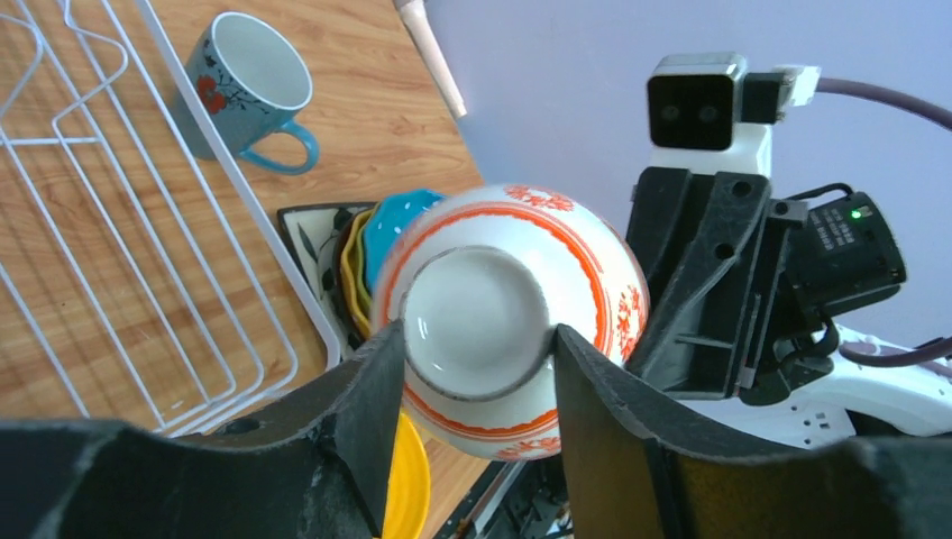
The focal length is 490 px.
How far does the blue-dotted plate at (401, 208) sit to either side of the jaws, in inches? 3.3 inches left, approximately.
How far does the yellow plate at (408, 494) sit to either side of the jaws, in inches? 2.4 inches left, approximately.
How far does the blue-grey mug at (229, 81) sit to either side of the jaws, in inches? 7.0 inches left, approximately.
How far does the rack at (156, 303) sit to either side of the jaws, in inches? 8.9 inches left, approximately.
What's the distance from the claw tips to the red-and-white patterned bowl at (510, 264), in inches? roughly 0.9 inches
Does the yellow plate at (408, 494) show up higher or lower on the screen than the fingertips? In the shot, the yellow plate at (408, 494) appears lower than the fingertips.
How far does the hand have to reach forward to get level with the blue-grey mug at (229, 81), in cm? Approximately 23.5 centimetres.
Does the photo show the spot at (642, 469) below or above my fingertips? In the photo, the spot at (642, 469) is below the fingertips.
